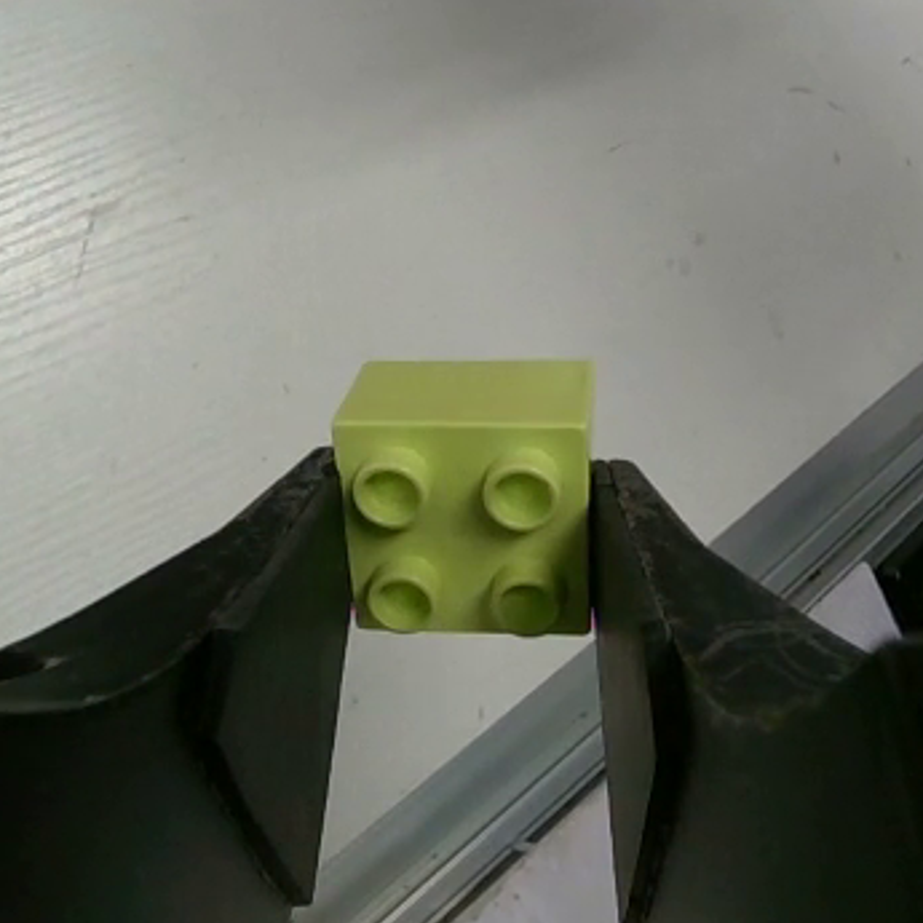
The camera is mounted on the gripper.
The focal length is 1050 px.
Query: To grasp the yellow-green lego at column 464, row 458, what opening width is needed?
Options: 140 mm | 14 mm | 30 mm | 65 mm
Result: 30 mm
